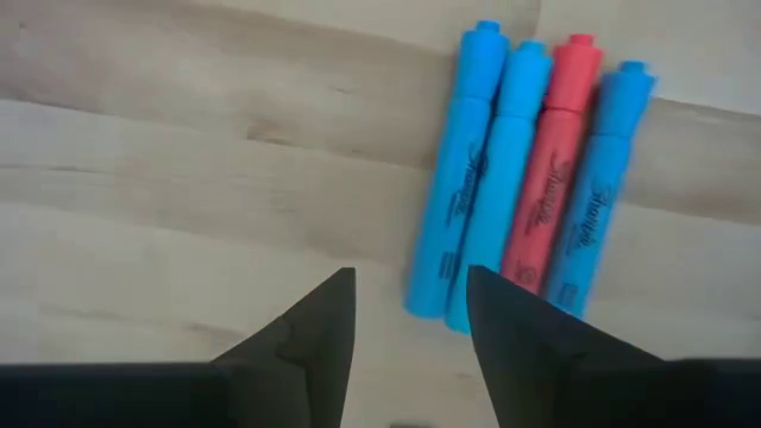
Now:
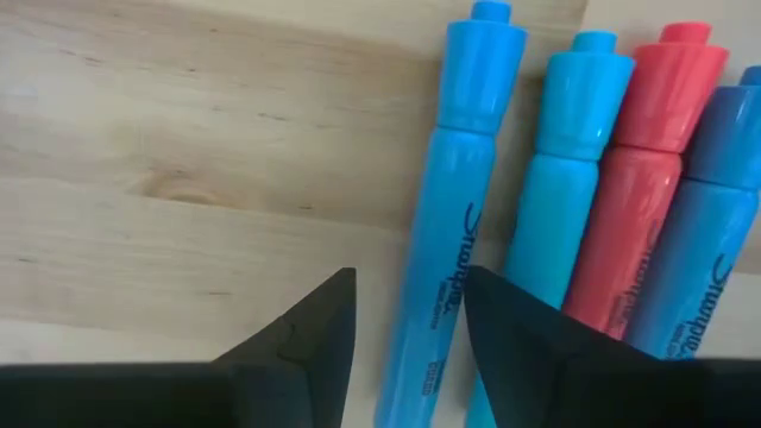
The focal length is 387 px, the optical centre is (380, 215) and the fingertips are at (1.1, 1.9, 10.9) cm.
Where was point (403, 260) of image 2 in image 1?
[428, 183]
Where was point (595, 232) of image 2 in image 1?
[533, 164]
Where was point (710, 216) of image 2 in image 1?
[600, 152]
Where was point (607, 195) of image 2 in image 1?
[540, 139]
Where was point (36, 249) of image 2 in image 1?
[162, 173]
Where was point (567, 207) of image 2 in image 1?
[516, 148]
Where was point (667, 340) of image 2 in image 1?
[568, 236]
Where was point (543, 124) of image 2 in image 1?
[502, 96]
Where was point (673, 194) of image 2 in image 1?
[577, 138]
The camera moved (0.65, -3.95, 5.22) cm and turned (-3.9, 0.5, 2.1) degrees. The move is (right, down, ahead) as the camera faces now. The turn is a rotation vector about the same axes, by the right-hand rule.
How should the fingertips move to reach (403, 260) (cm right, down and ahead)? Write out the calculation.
Match in image 1: (428, 183)
Lens distortion: small
Without the rotation = (428, 183) rotated by (3.9, -0.5, -2.1) degrees = (423, 155)
Parallax in y = 155 - 260 = -105 px
Pixels from centre = 155 - 215 = -60 px
Depth = (focal length * move down - pixels from centre * move ahead) / parallax = (387 * (-3.95) - (-60) * 5.22) / (-105) = (-1528.65 - (-313.2)) / (-105) = -1215.45 / (-105) = 11.6 cm
Right of the camera = (x - centre x) * depth / focal length = (403 - 380) * 11.6 / 387 = 0.7 cm
Down from the camera = (y - centre y) * depth / focal length = (260 - 215) * 11.6 / 387 = 1.3 cm
From the fingertips = (right, down, depth) - fingertips = (0.7, 1.3, 11.6) - (1.1, 1.9, 10.9) = (-0.4, -0.6, 0.7) cm
Between the fingers? maybe
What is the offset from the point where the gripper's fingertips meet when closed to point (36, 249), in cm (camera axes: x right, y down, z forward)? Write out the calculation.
Match in image 1: (162, 173)
Lens distortion: small
Without the rotation = (162, 173) rotated by (3.9, -0.5, -2.1) degrees = (154, 154)
Parallax in x = 154 - 36 = 118 px
Pixels from centre = 154 - 380 = -226 px
Depth = (focal length * move right - pixels from centre * move ahead) / parallax = (387 * 0.65 - (-226) * 5.22) / 118 = (251.55 - (-1179.72)) / 118 = 1431.27 / 118 = 12.1 cm
Right of the camera = (x - centre x) * depth / focal length = (36 - 380) * 12.1 / 387 = -10.8 cm
Down from the camera = (y - centre y) * depth / focal length = (249 - 215) * 12.1 / 387 = 1.1 cm
From the fingertips = (right, down, depth) - fingertips = (-10.8, 1.1, 12.1) - (1.1, 1.9, 10.9) = (-11.9, -0.8, 1.2) cm
Between the fingers? no
